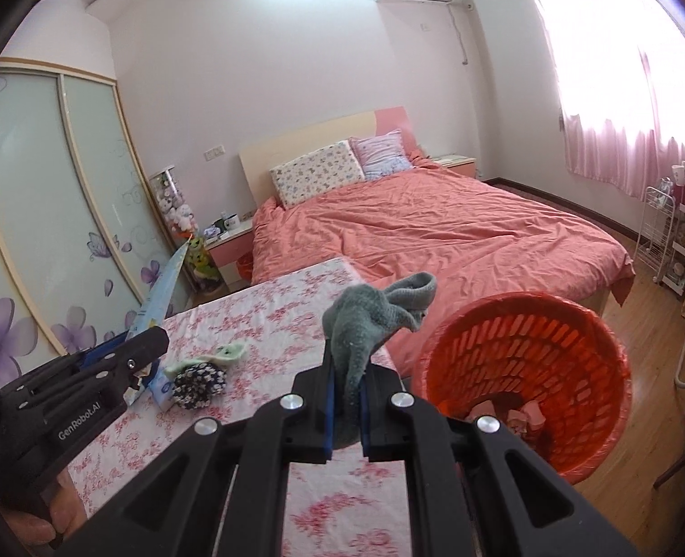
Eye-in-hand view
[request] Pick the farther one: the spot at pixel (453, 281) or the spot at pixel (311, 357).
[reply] spot at pixel (453, 281)
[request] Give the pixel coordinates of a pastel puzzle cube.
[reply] No pastel puzzle cube in view
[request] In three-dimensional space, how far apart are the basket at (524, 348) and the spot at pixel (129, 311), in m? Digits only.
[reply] 1.927
